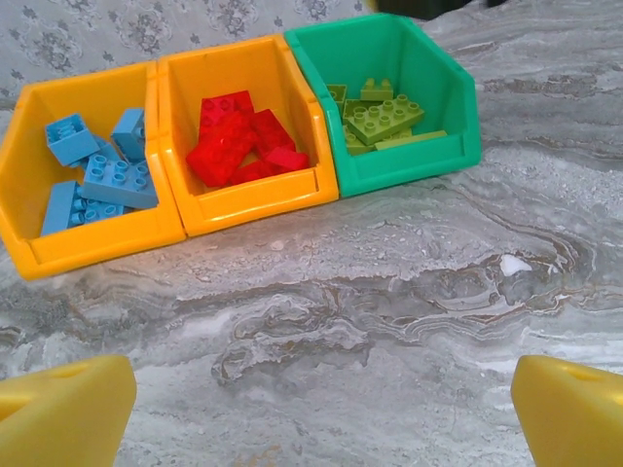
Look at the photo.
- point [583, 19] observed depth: 49.4 centimetres
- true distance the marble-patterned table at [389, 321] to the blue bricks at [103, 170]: 25.6 centimetres
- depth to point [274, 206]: 29.3 centimetres
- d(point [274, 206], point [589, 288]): 23.3 centimetres
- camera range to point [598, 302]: 25.9 centimetres
